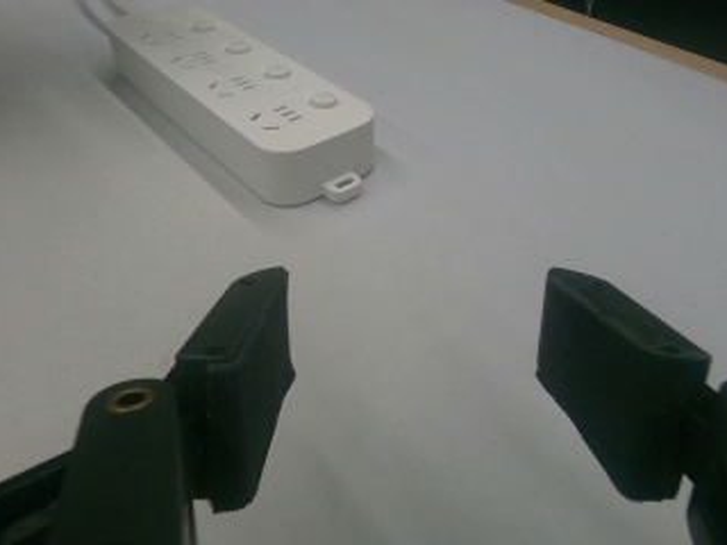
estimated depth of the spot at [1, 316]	185 mm
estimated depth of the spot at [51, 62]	335 mm
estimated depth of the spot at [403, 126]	300 mm
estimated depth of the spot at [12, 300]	190 mm
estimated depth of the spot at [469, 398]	172 mm
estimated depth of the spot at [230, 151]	242 mm
